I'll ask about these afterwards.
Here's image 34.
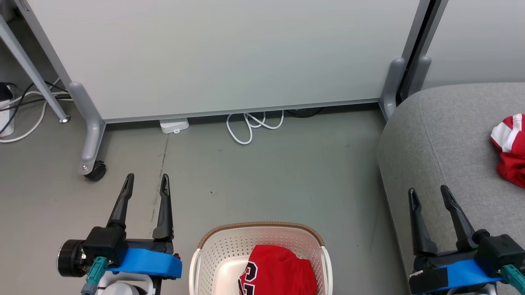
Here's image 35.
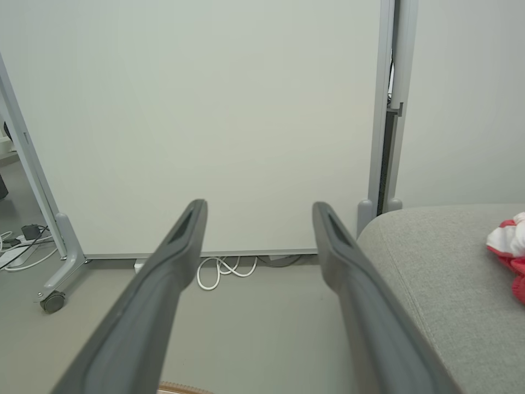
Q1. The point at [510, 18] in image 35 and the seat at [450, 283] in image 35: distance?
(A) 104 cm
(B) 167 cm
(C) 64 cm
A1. (C) 64 cm

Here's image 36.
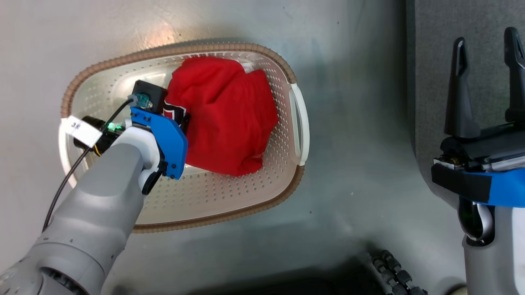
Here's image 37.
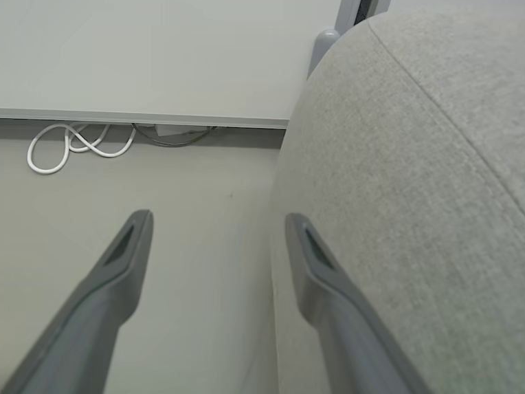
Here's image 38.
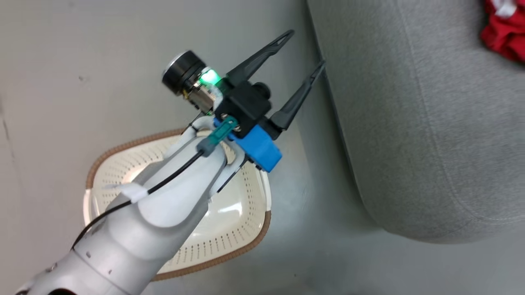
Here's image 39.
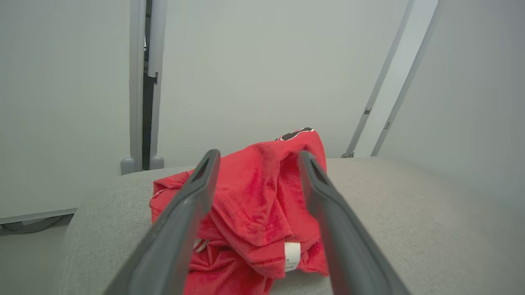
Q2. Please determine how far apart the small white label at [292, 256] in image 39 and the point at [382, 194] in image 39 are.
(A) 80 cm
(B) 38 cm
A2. (B) 38 cm

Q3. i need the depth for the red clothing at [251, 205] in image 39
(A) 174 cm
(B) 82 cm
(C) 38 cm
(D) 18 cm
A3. (D) 18 cm

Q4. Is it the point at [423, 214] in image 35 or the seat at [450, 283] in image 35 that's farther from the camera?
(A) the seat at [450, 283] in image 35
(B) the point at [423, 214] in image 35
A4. (B) the point at [423, 214] in image 35

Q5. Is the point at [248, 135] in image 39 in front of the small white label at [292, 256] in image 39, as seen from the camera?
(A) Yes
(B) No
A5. (B) No

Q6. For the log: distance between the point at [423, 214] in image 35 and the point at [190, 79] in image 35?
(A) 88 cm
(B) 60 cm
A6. (B) 60 cm

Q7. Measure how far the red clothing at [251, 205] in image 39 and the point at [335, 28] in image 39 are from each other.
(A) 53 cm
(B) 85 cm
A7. (B) 85 cm

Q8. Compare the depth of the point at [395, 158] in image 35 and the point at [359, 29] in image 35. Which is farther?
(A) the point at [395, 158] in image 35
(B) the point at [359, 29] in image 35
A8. (A) the point at [395, 158] in image 35

